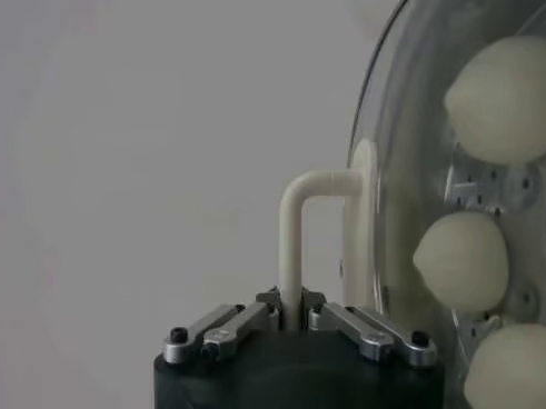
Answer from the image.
How much distance separates the camera from the buns near x=509, y=101? Answer: roughly 20.2 centimetres
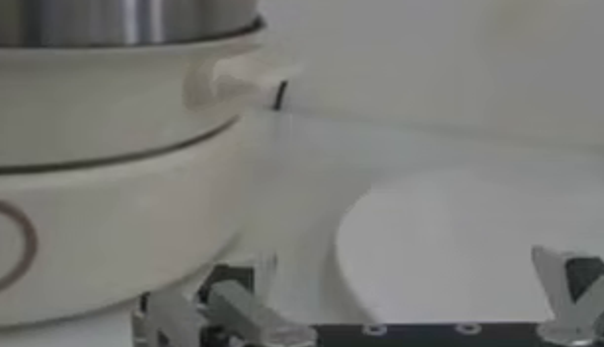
How much distance separates the camera from the empty white plate near x=470, y=223? Answer: roughly 48.9 centimetres
